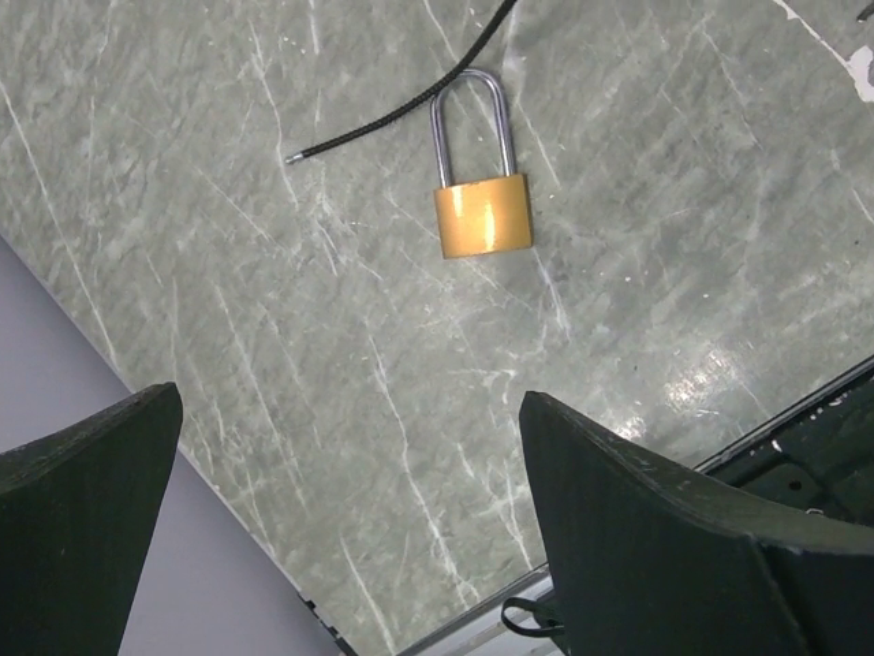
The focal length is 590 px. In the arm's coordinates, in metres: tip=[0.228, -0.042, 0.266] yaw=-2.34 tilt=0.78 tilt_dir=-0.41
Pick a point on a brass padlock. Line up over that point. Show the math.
Brass padlock: at (482, 208)
Spot straight below the gripper: (497, 298)
Gap right in the picture ≈ -0.009 m
Gap up in the picture ≈ 0.057 m
Picture right, in the arm's axes = (cos(yaw), sin(yaw)) = (cos(-2.34), sin(-2.34)) = (-0.696, -0.718)
Picture up, in the arm's axes = (-sin(yaw), cos(yaw)) = (0.718, -0.696)
Move = gap right × picture right + gap up × picture up = -0.009 × (-0.696, -0.718) + 0.057 × (0.718, -0.696) = (0.047, -0.033) m
Goal = tip + move = (0.228, -0.042) + (0.047, -0.033) = (0.275, -0.075) m
Distance to move = √(0.047² + (-0.033)²) = 0.057 m
Lined up to begin with (within 0.02 m)? 0.057 ≥ 0.02, so no
